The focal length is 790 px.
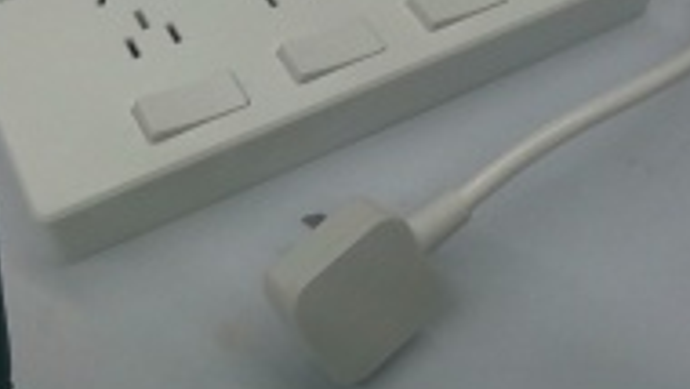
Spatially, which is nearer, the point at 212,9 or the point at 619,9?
the point at 212,9

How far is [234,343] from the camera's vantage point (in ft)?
0.67

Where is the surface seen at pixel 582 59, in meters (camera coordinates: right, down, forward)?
(0.079, -0.045, 0.267)

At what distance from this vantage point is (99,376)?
0.20m

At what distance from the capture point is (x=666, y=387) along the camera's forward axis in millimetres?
210

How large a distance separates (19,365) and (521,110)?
16.5 cm

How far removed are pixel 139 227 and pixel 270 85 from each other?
5.3 cm

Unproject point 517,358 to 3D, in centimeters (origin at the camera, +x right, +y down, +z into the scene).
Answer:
(4.5, 4.3, 21.0)

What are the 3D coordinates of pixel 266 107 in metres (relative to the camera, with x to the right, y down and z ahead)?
(-0.021, -0.024, 0.215)

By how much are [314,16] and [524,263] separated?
0.09m

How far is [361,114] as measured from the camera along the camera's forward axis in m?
0.23

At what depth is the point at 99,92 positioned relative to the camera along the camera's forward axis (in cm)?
21.4

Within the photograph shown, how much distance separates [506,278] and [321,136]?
0.216 ft

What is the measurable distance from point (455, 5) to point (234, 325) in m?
0.12

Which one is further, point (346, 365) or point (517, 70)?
point (517, 70)

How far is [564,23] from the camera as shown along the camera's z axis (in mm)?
254

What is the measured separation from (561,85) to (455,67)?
42mm

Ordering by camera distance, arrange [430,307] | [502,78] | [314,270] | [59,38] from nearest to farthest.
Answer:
[314,270]
[430,307]
[59,38]
[502,78]

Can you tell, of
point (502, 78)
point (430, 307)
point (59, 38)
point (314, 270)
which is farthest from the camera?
point (502, 78)

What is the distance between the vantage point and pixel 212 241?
0.22m

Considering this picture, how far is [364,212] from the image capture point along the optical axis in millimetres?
186

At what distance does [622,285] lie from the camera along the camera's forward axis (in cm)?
22.4

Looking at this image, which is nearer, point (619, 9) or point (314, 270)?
point (314, 270)
